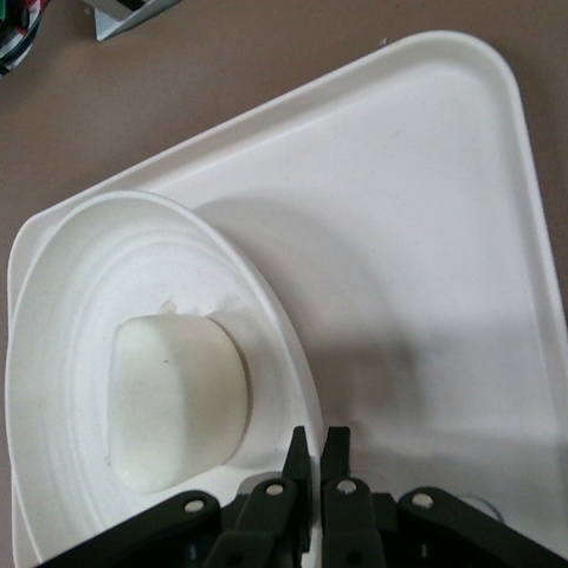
**Question:** If something struck the bun on its right as seen in the photo, would the bun move toward the middle or the edge of the frame? Return JSON.
**Answer:** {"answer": "the edge"}

**Question:** If a curtain were drawn across the photo starting from the right edge, would the tray at (444, 297) be hidden before the centre is? Return JSON.
**Answer:** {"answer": "yes"}

